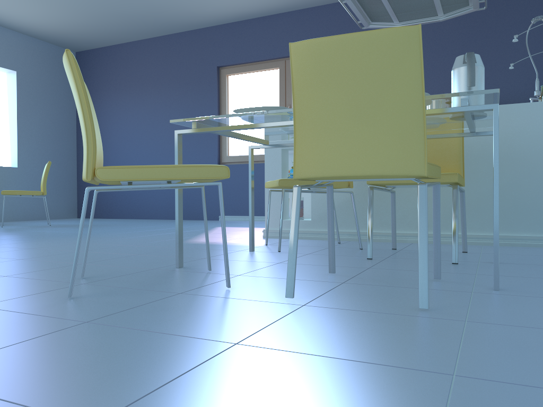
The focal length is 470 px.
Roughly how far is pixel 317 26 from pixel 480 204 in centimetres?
347

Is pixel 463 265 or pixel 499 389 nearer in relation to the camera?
pixel 499 389

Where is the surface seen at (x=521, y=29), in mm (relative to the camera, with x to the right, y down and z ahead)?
(2419, -1686, 4550)

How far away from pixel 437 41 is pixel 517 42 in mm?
751

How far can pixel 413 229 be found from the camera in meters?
2.87

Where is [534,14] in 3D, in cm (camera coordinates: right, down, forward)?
(252, -181, 450)

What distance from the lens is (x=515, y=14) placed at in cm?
457

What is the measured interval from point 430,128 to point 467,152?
0.82 metres

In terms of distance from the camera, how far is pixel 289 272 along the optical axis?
4.25 ft

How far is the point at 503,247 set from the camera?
101 inches

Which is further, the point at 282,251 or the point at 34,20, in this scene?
the point at 34,20

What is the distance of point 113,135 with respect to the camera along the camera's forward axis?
6.77 metres

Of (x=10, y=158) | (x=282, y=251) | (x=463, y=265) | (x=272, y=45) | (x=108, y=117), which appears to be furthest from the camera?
(x=108, y=117)

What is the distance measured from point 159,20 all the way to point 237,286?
17.1ft

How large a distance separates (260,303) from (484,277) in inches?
33.5

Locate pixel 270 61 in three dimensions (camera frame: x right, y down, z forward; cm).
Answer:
(-1, -175, 576)

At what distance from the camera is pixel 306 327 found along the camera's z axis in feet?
3.31

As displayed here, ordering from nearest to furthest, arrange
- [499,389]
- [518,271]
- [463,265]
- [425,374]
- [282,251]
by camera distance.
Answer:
[499,389], [425,374], [518,271], [463,265], [282,251]

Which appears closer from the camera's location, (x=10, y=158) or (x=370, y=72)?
(x=370, y=72)

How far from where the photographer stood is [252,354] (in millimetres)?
836

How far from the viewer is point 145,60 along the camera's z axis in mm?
6513

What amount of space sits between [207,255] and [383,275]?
0.65 m

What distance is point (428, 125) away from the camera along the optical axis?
77.1 inches
